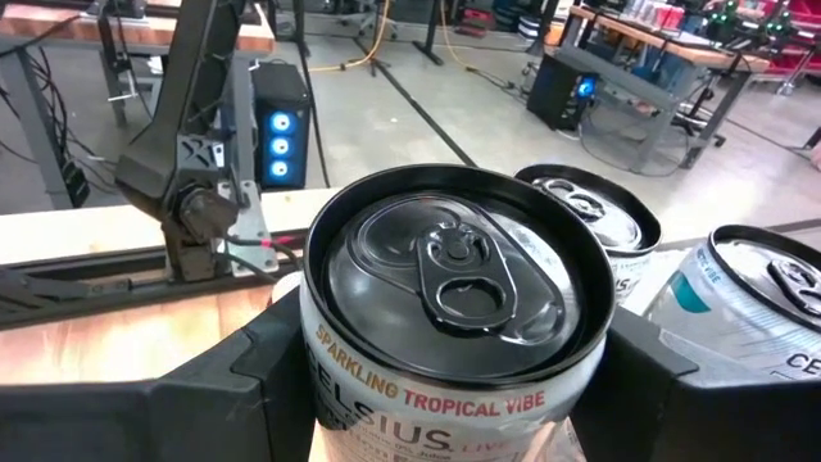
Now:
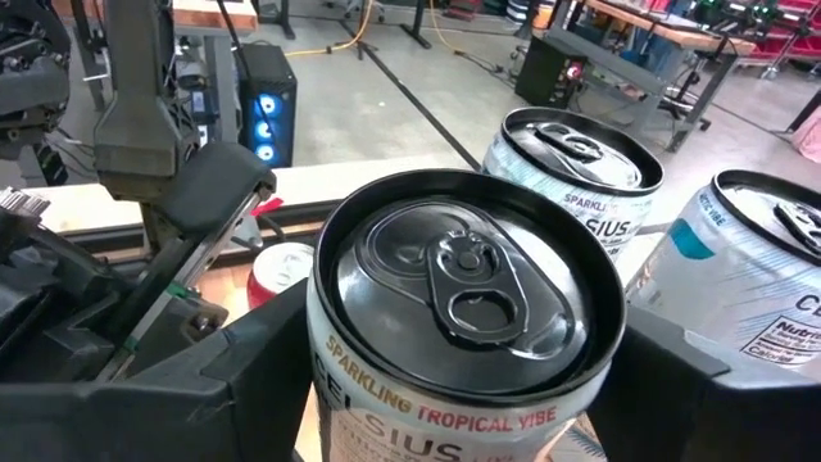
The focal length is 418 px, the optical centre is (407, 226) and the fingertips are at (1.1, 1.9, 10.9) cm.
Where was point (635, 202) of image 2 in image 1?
[634, 261]
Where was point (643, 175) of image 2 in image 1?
[642, 232]
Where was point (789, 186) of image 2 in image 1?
[785, 241]
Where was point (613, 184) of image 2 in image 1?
[614, 243]
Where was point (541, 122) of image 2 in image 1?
[547, 178]
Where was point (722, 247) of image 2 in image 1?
[718, 303]
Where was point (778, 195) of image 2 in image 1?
[774, 250]
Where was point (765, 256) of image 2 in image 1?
[756, 315]
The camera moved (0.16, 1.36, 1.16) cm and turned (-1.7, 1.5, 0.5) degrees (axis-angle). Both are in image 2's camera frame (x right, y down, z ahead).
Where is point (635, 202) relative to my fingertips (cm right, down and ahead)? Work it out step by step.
Match in image 1: (634, 261)
Lens distortion: small
With the camera's turn undone = (634, 261) rotated by (1.7, -1.5, -0.5) degrees = (620, 246)
Shift in y = 246 - 202 = 44 px
Pixels from centre = 246 - 226 = 20 px
Depth = (focal length · move down - pixels from centre · move ahead) / shift = (418 · 1.36 - 20 · 1.16) / 44 = (568.48 - 23.2) / 44 = 545.28 / 44 = 12.4 cm
Right of the camera = (x - centre x) · depth / focal length = (635 - 407) · 12.4 / 418 = 6.8 cm
Down from the camera = (y - centre y) · depth / focal length = (202 - 226) · 12.4 / 418 = -0.7 cm
From the fingertips = (right, down, depth) - fingertips = (6.8, -0.7, 12.4) - (1.1, 1.9, 10.9) = (5.7, -2.6, 1.5) cm
Between the fingers? no
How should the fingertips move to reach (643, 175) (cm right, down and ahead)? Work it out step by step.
Match in image 1: (642, 232)
Lens distortion: small
With the camera's turn undone = (642, 232) rotated by (1.7, -1.5, -0.5) degrees = (628, 218)
Shift in y = 218 - 175 = 43 px
Pixels from centre = 218 - 226 = -8 px
Depth = (focal length · move down - pixels from centre · move ahead) / shift = (418 · 1.36 - (-8) · 1.16) / 43 = (568.48 - (-9.28)) / 43 = 577.76 / 43 = 13.4 cm
Right of the camera = (x - centre x) · depth / focal length = (643 - 407) · 13.4 / 418 = 7.6 cm
Down from the camera = (y - centre y) · depth / focal length = (175 - 226) · 13.4 / 418 = -1.6 cm
From the fingertips = (right, down, depth) - fingertips = (7.6, -1.6, 13.4) - (1.1, 1.9, 10.9) = (6.5, -3.5, 2.5) cm
Between the fingers? no
